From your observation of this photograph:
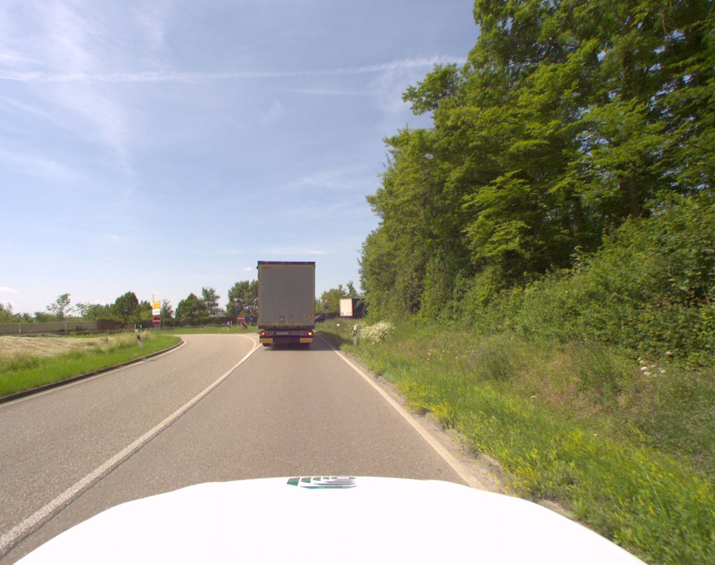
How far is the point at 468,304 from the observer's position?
1470 centimetres

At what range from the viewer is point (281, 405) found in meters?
7.11

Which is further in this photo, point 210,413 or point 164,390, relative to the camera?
point 164,390

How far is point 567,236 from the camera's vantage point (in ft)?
56.7

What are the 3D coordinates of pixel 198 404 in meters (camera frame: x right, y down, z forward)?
(-2.83, 2.12, 7.05)

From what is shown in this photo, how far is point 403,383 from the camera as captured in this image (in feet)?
26.4

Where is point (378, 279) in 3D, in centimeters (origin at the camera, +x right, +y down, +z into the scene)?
(143, -19, 3325)

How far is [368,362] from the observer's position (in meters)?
11.7

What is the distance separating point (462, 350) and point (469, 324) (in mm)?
2302

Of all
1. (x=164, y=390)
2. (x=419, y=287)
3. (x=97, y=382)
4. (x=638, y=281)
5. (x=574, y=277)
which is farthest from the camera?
(x=419, y=287)

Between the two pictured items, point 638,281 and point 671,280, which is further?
point 638,281

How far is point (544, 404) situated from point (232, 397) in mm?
5529

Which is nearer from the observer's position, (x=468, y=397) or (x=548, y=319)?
(x=468, y=397)

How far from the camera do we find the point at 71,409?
22.1ft

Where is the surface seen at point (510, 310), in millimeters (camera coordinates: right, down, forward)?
(4119, 784, 12018)

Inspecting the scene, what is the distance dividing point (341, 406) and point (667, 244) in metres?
5.94

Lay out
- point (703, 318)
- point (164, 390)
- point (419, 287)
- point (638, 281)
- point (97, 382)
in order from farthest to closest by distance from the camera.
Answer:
point (419, 287) → point (97, 382) → point (164, 390) → point (638, 281) → point (703, 318)

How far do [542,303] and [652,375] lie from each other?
16.2 ft

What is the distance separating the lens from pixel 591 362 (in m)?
7.39

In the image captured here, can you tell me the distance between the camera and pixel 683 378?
5.76 metres

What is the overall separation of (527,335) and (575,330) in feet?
4.34

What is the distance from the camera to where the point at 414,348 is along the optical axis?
1665cm

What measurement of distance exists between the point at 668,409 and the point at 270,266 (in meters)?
15.2
